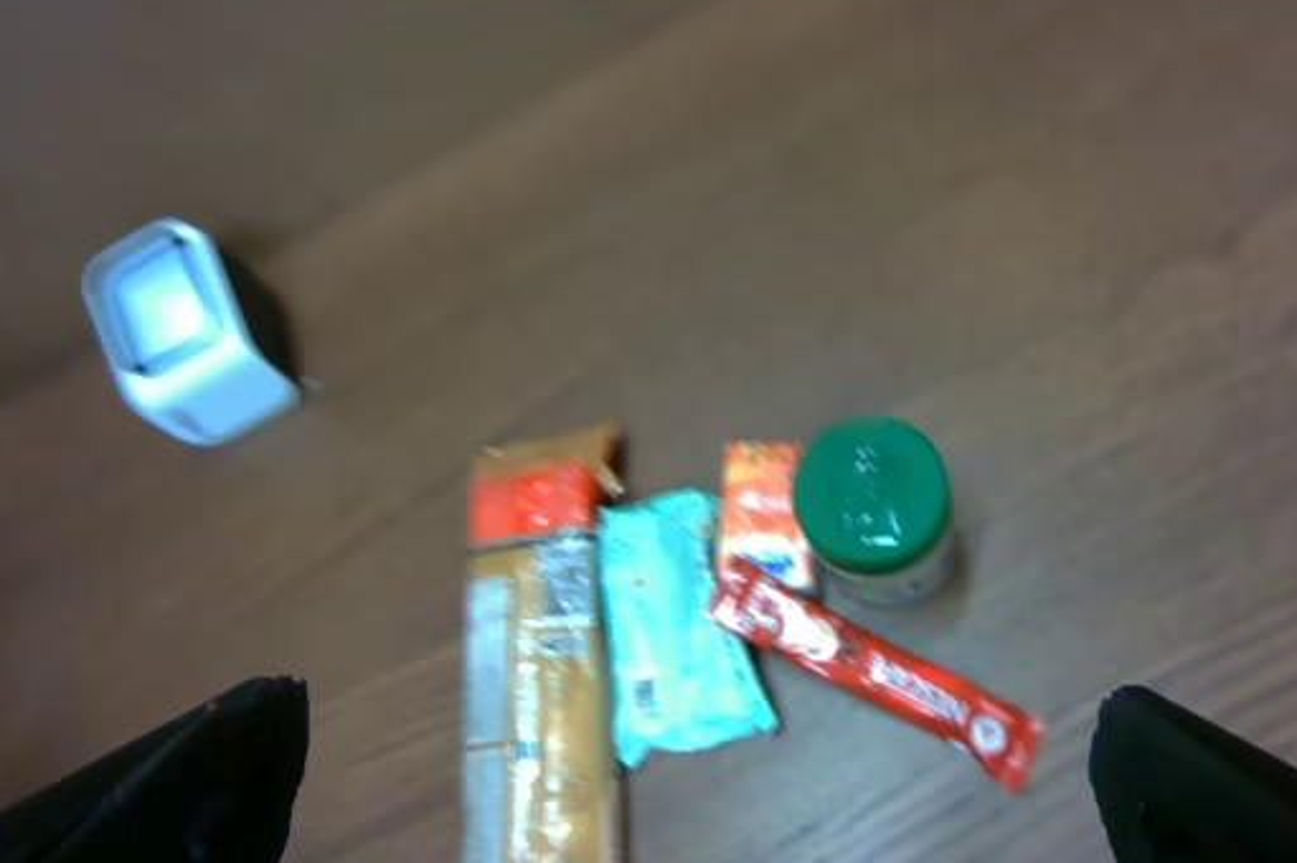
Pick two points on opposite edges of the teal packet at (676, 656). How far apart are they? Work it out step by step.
Actual size ≈ 12.6 cm
Edges: (637, 503), (700, 749)
Apparent size = √((700 - 637)² + (749 - 503)²) = 254 px
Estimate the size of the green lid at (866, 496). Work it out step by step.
Actual size ≈ 6.3 cm
Edges: (795, 496), (950, 496)
Apparent size = 950 - 795 = 155 px
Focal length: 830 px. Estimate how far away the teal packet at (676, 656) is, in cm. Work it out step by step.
Distance = focal length · actual size / apparent size = 830 · 12.6 / 254 = 41.2 cm
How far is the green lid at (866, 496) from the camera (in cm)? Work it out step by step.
Distance = focal length · actual size / apparent size = 830 · 6.3 / 155 = 33.7 cm
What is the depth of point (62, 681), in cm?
53.9
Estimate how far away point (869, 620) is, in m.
0.403
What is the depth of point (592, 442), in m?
0.469
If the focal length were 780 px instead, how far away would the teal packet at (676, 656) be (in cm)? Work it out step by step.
Distance = focal length · actual size / apparent size = 780 · 12.6 / 254 = 38.7 cm
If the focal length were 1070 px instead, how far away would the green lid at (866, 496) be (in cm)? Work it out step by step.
Distance = focal length · actual size / apparent size = 1070 · 6.3 / 155 = 43.5 cm
